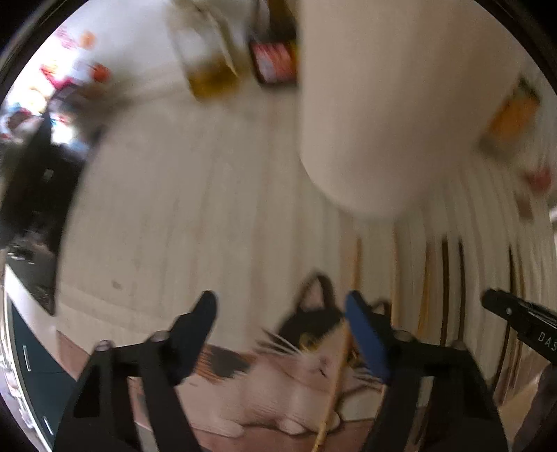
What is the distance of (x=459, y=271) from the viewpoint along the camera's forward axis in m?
0.178

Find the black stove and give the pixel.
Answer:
(31, 194)

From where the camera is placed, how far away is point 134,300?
176 mm

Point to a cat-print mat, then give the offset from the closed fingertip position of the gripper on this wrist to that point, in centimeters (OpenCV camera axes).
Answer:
(306, 368), offset (2.3, 8.1, 2.5)

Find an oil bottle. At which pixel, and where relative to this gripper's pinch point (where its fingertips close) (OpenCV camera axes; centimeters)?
(208, 72), offset (-9.2, -24.3, 7.4)

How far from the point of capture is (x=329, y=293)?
0.177 metres

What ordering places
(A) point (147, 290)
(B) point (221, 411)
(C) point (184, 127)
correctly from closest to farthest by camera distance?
1. (B) point (221, 411)
2. (A) point (147, 290)
3. (C) point (184, 127)

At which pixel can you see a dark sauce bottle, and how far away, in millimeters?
(274, 62), 191 millimeters

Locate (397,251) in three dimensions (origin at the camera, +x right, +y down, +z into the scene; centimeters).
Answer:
(11.5, 1.7, 18.7)

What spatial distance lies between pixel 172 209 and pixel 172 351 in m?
0.175

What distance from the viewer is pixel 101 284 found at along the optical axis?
182mm

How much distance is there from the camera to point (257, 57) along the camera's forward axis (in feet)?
0.609

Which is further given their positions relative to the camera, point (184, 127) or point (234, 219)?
point (184, 127)

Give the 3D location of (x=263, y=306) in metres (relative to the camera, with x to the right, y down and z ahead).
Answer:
(-0.014, 0.062, 0.174)

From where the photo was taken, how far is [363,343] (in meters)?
0.080

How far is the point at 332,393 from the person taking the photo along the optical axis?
148mm

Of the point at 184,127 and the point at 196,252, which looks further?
the point at 184,127

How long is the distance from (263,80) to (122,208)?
0.241 metres

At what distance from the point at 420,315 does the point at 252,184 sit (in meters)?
0.216

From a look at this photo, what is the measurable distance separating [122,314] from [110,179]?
19.0cm

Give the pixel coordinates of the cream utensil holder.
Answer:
[389,97]

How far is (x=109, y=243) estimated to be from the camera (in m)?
0.198
